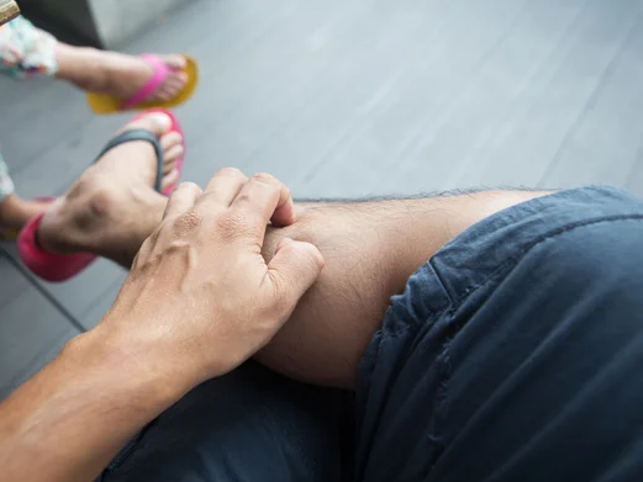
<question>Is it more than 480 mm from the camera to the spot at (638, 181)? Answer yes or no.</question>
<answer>Yes.</answer>
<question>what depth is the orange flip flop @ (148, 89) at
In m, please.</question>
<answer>1.174 m.</answer>
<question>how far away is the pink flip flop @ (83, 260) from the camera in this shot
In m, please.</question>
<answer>0.967 m.</answer>
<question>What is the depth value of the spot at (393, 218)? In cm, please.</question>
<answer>68.5 cm.</answer>
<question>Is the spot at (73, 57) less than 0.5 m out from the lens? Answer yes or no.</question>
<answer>No.</answer>
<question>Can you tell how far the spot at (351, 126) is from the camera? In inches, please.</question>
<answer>49.8 in.</answer>
